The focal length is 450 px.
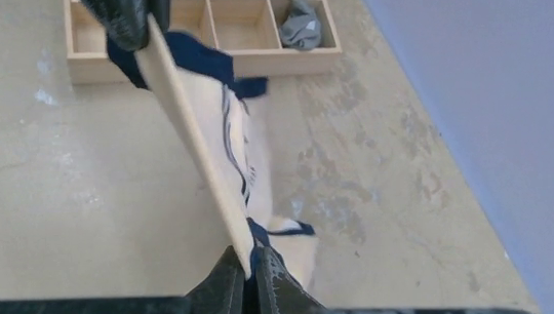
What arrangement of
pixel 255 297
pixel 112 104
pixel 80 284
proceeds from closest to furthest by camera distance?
1. pixel 255 297
2. pixel 80 284
3. pixel 112 104

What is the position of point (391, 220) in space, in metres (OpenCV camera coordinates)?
(0.137, 0.076, 0.543)

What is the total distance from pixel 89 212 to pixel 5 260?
8.3 centimetres

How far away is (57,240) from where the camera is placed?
0.42 metres

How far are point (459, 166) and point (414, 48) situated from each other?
0.566ft

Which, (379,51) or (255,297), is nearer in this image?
(255,297)

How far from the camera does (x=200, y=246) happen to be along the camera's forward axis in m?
0.46

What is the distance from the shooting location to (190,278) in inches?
17.48

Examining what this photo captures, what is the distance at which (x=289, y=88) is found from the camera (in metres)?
0.56

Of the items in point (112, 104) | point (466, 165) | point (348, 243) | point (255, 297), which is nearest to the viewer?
point (255, 297)

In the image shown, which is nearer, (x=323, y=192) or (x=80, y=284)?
(x=80, y=284)

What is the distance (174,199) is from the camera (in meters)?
0.47

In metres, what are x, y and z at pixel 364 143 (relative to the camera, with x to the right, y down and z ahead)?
(0.110, -0.018, 0.570)

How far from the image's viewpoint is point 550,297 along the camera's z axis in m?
0.56

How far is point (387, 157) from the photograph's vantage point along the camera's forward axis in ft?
1.88

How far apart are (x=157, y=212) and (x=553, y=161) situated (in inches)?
17.19

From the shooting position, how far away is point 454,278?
0.54 meters

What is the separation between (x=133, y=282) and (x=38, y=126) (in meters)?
0.19

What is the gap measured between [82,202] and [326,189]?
268 millimetres

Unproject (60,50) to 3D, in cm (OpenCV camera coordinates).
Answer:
(-24.2, -11.8, 48.2)

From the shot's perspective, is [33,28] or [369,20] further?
[369,20]

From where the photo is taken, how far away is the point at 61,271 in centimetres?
40.8

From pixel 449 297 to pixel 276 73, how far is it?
1.105 ft
